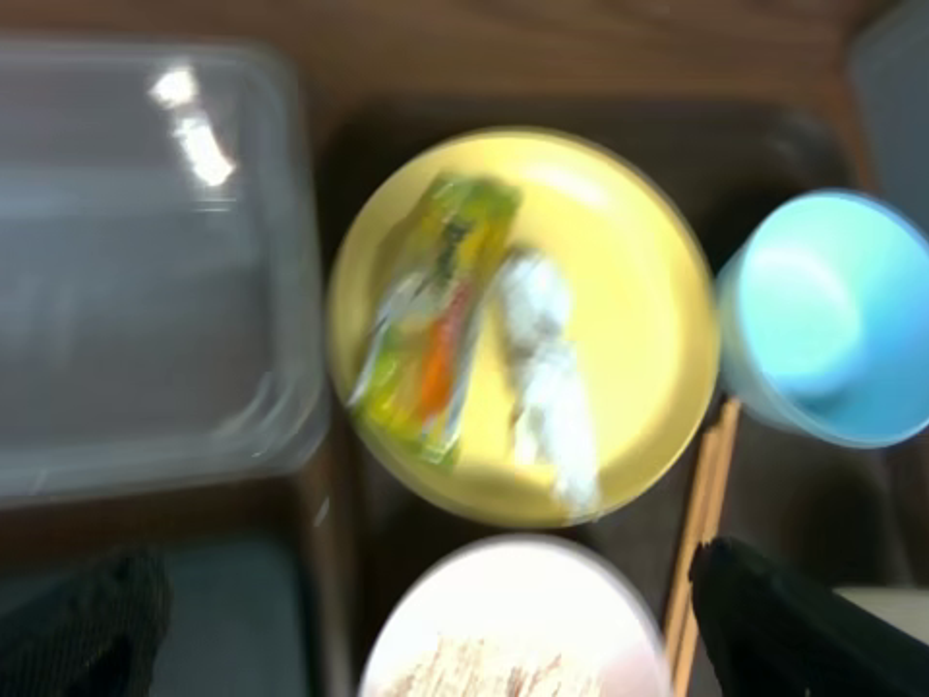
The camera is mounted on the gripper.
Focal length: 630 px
Input: what's the camera-frame offset from the light blue bowl at pixel (840, 322) to the wooden chopstick at pixel (703, 514) (left/right, up/down, forward/back)? (Unit: cm) Positive means right and down and forward. Answer in JSON.
Output: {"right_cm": -8.7, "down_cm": 9.4, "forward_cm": -3.0}
Input: Consider the light blue bowl at pixel (840, 322). Is the white bowl at pixel (519, 587) to its right or its left in the image? Answer in JSON.
Output: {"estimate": "left"}
Input: Direction in the image for moving the light blue bowl at pixel (840, 322) to the white bowl at pixel (519, 587)? Answer up or down. Answer in JSON.
Output: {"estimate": "down"}
Input: If the camera-carrying gripper advances 5 cm, do the fingertips travel past the point even with the white bowl at pixel (519, 587)? Answer in JSON.
Output: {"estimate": false}
